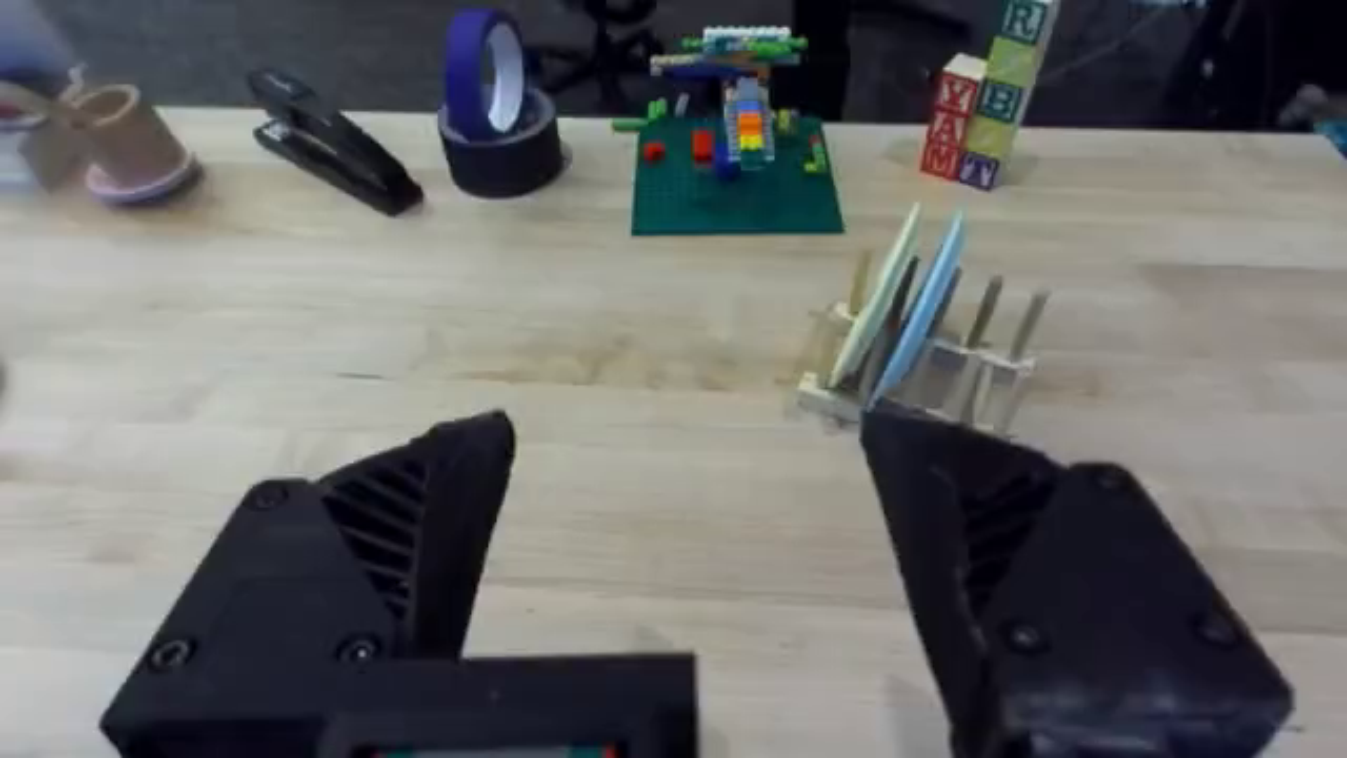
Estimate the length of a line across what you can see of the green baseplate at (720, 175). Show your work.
Actual size: about 15.7 cm
Opposite edges: (636, 175), (830, 175)
Size in the image = 830 - 636 = 194 px
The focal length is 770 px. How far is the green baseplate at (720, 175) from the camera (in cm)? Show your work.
Depth = focal length * actual size / size in the image = 770 * 15.7 / 194 = 62.3 cm
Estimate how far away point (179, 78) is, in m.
2.55
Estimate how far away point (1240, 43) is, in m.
2.06
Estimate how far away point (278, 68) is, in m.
2.60
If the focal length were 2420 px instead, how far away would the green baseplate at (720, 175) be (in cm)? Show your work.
Depth = focal length * actual size / size in the image = 2420 * 15.7 / 194 = 195.8 cm
